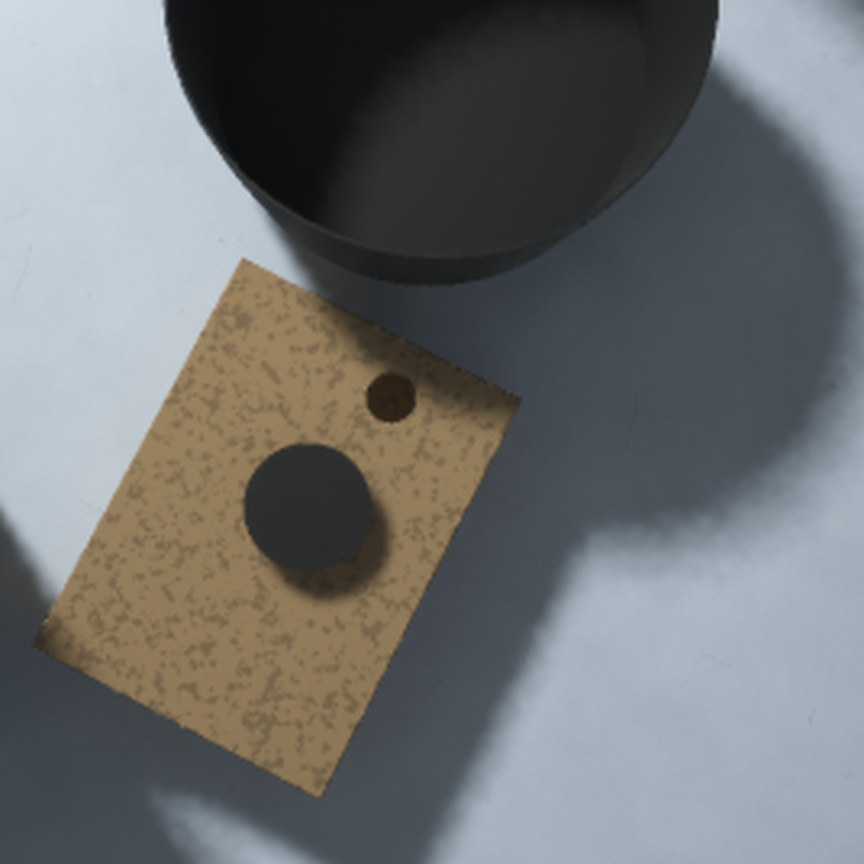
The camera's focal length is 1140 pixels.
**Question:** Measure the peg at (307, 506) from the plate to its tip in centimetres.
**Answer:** 0.6 cm.

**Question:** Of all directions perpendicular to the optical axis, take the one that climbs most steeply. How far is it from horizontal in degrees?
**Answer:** 7 deg.

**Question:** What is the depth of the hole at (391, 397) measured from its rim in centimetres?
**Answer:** 1.1 cm.

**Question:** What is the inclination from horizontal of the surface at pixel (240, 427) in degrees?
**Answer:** 0 deg.

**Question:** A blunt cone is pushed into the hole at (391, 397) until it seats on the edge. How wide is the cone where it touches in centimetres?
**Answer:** 1.4 cm.

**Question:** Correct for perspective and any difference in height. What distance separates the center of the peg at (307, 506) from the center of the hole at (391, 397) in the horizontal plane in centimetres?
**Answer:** 3.8 cm.

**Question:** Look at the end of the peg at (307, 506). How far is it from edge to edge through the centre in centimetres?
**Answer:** 3.5 cm.

